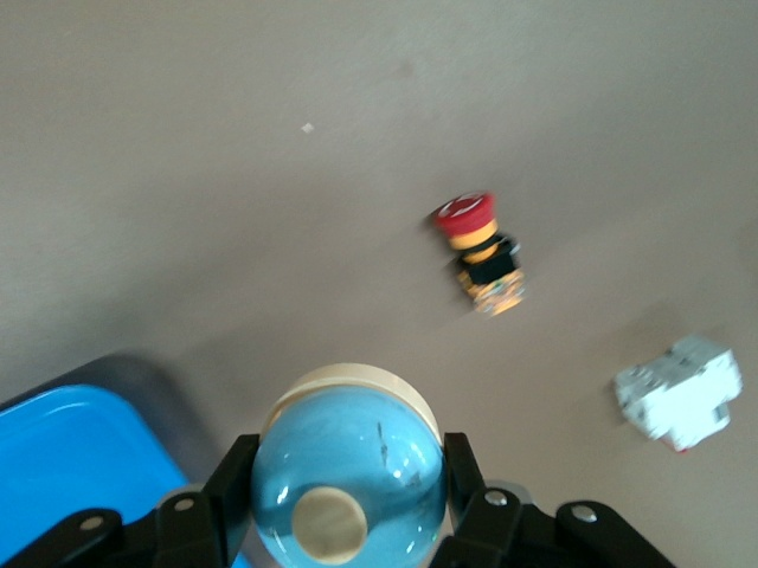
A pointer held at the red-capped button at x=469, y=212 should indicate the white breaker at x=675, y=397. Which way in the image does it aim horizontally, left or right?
right

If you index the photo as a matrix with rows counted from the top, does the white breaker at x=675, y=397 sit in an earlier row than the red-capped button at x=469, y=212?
no

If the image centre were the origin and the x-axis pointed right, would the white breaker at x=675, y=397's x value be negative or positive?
positive

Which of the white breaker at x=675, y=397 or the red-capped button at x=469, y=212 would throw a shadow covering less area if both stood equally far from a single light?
the red-capped button

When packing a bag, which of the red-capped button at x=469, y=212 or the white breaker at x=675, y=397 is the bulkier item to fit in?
the white breaker

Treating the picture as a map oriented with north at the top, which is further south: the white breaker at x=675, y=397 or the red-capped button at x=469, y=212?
the white breaker

